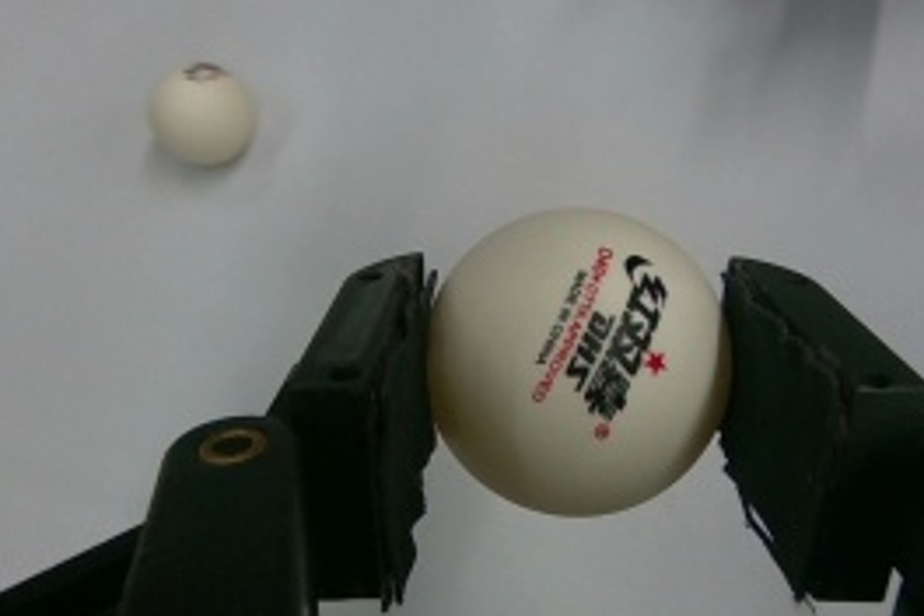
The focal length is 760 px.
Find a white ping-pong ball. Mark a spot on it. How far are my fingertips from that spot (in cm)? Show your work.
Where the fingertips would meet: at (568, 345), depth: about 11.4 cm
White ping-pong ball: at (201, 110), depth: about 28.8 cm
Forward = object depth - fingertip depth = 28.8 - 11.4 = 17.4 cm
Right of the fingertips: about -12.5 cm
Down from the fingertips: about -7.8 cm
Total distance = sqrt(forward^2 + right^2 + down^2) = sqrt(17.4^2 + (-12.5)^2 + (-7.8)^2) = 22.8 cm
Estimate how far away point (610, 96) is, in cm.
32.4
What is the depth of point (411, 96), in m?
0.327
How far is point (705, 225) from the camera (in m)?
0.303
